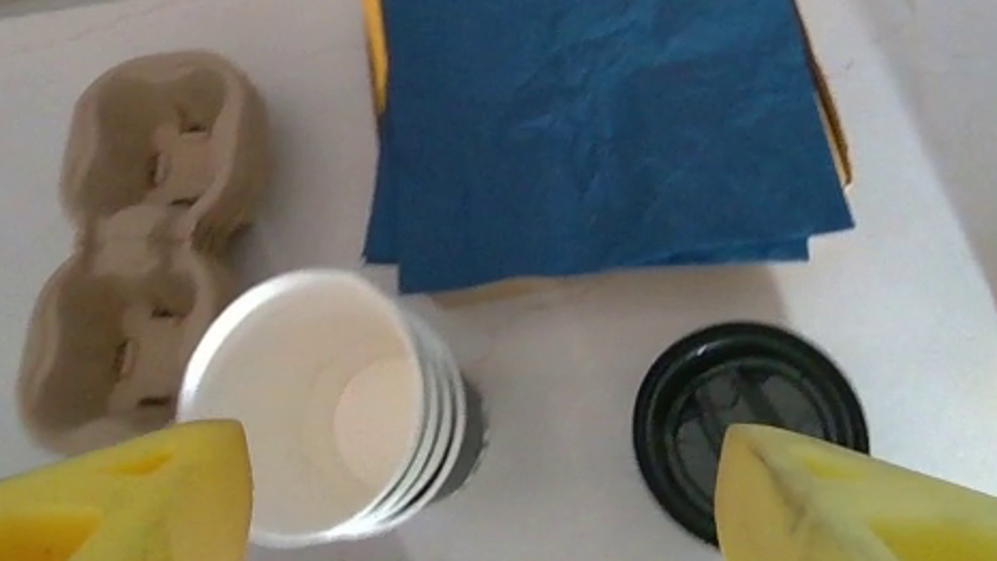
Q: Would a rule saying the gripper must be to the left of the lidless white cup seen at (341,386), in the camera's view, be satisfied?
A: No
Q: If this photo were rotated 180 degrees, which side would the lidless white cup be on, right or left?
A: Right
